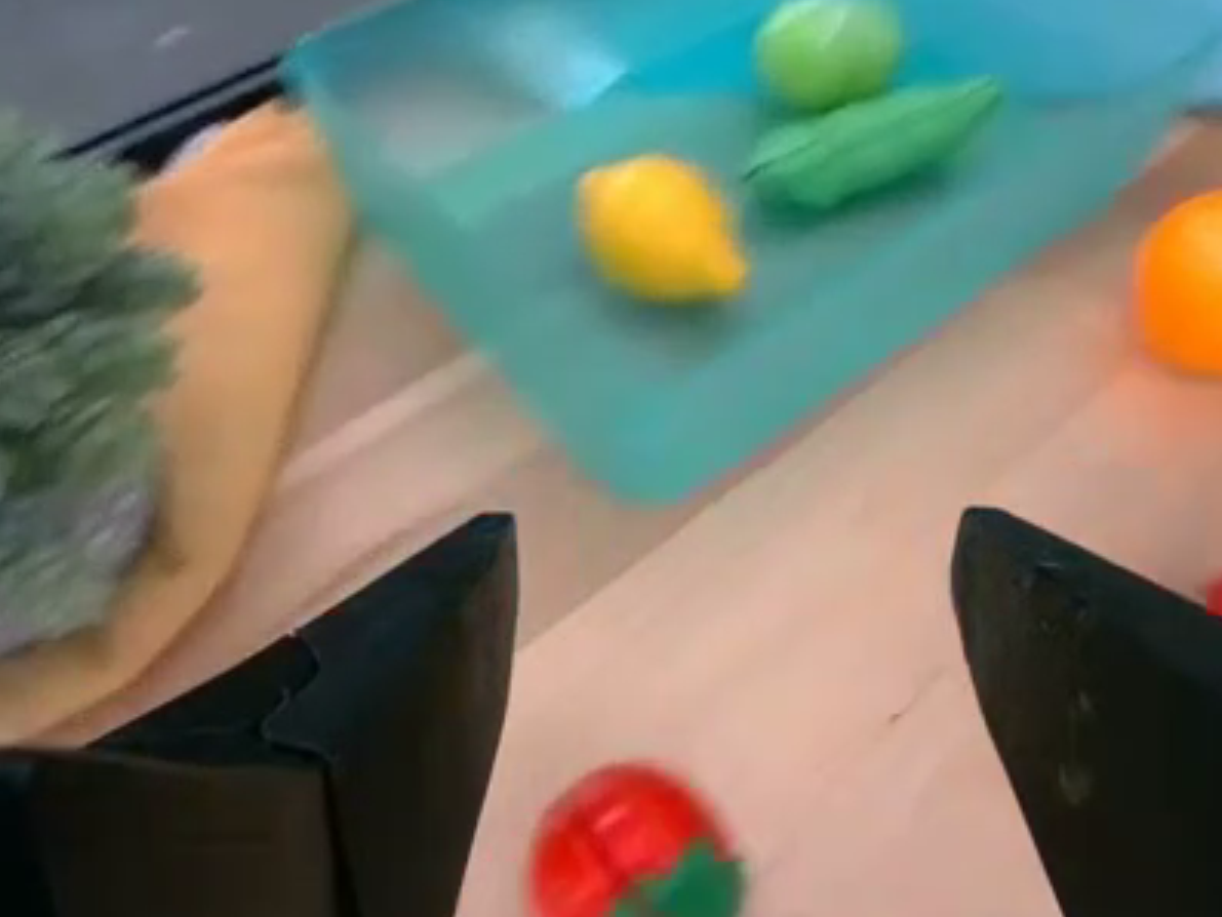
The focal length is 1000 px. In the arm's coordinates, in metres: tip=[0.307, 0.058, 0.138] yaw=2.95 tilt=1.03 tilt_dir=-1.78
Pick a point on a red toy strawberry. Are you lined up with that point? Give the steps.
Red toy strawberry: pixel (638, 875)
Spot straight below the gripper: (661, 846)
Error right in the picture: about -0.005 m
Error up in the picture: about -0.006 m
Picture right, in the arm's axes = (cos(yaw), sin(yaw)) = (cos(2.95), sin(2.95)) = (-0.982, 0.190)
Picture up, in the arm's axes = (-sin(yaw), cos(yaw)) = (-0.190, -0.982)
Move = error right * picture right + error up * picture up = -0.005 * (-0.982, 0.190) + (-0.006) * (-0.190, -0.982) = (0.006, 0.005) m
New position = tip + move = (0.307, 0.058) + (0.006, 0.005) = (0.313, 0.063) m
Length of the move = sqrt(0.006^2 + 0.005^2) = 0.008 m
Lined up (within 0.02 m)? 0.008 < 0.02, so yes
